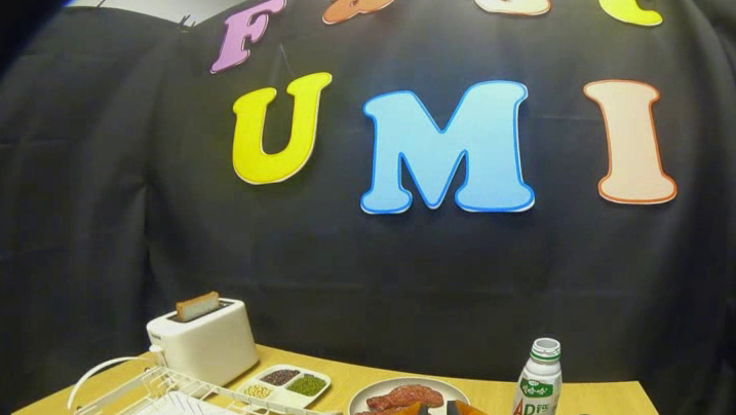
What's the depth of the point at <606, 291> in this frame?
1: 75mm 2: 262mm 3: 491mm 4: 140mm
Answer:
3
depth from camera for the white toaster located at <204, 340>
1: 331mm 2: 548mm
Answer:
2
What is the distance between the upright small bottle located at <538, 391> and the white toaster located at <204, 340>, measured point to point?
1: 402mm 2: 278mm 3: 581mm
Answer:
3
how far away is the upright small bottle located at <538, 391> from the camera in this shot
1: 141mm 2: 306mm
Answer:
2
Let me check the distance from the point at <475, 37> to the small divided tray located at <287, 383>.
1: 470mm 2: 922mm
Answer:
2
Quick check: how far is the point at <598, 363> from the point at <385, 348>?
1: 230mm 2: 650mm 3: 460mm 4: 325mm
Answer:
3
